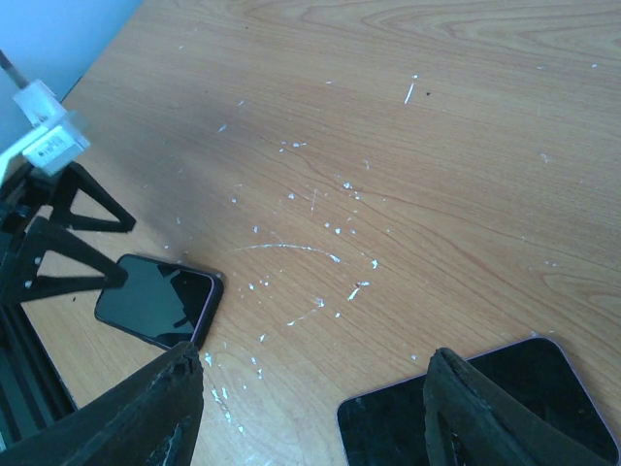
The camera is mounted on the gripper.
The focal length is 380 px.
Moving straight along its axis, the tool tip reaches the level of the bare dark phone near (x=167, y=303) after 21.5 cm.
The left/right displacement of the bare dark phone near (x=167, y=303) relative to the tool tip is 14.0 cm to the left.
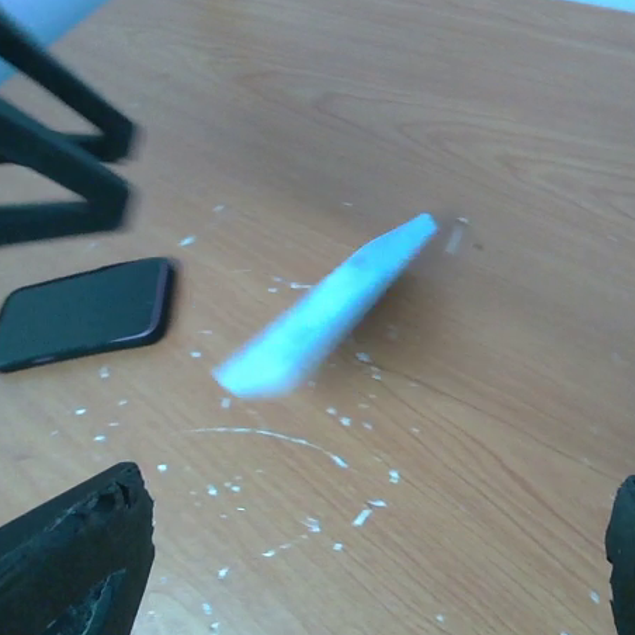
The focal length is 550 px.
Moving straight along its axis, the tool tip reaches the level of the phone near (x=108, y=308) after 29.2 cm.
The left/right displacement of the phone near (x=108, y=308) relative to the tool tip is 20.6 cm to the left.
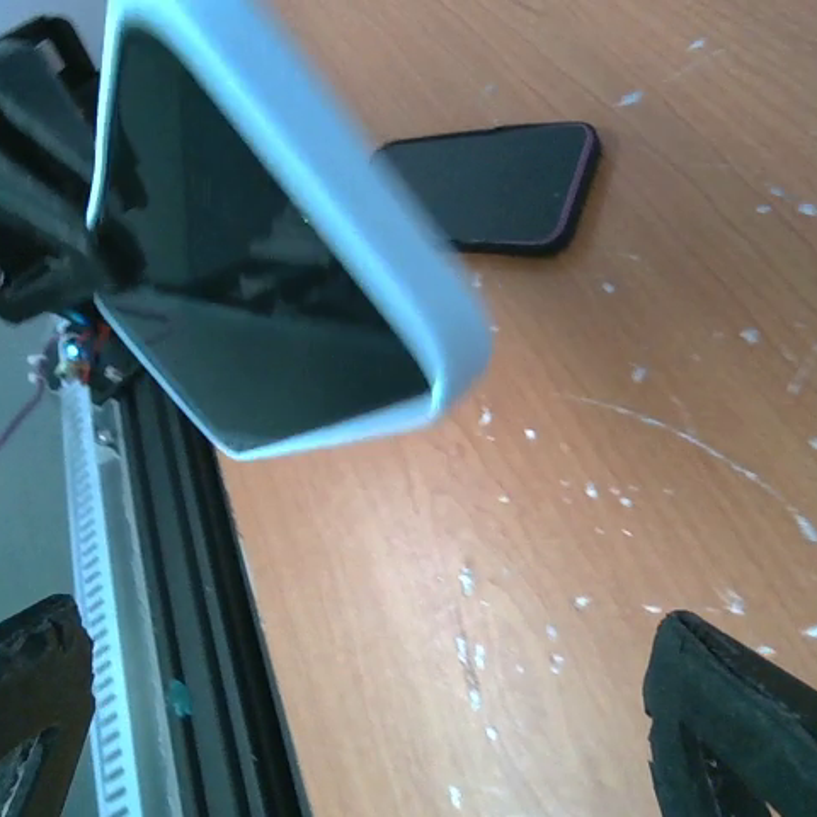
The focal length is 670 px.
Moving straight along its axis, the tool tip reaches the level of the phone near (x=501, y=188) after 30.6 cm.
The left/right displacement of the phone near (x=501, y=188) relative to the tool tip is 7.0 cm to the right.
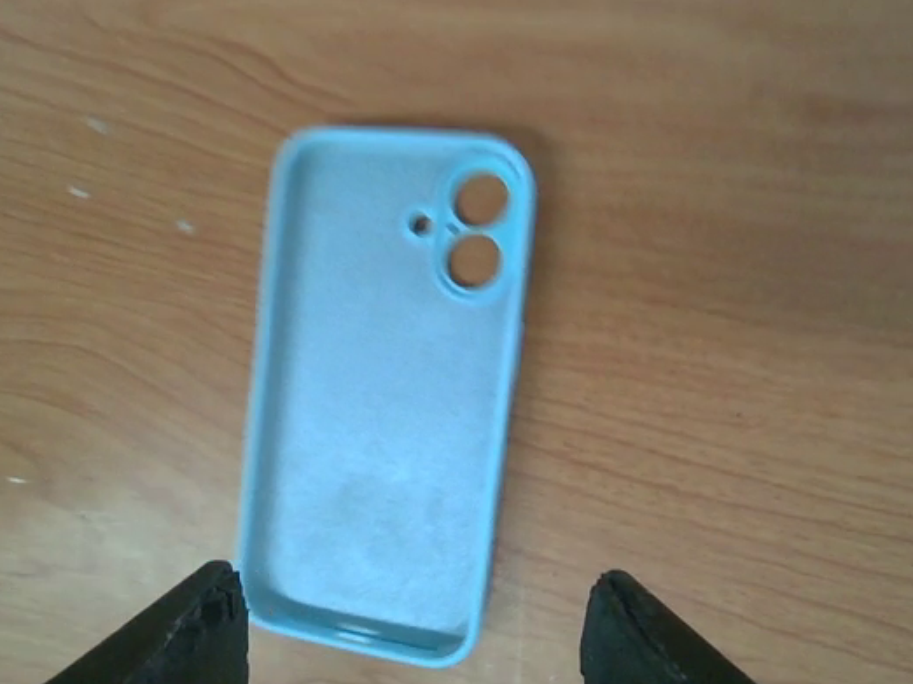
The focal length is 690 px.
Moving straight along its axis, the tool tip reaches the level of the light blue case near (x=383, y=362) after 11.0 cm.
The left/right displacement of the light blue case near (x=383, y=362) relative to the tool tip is 1.0 cm to the left.
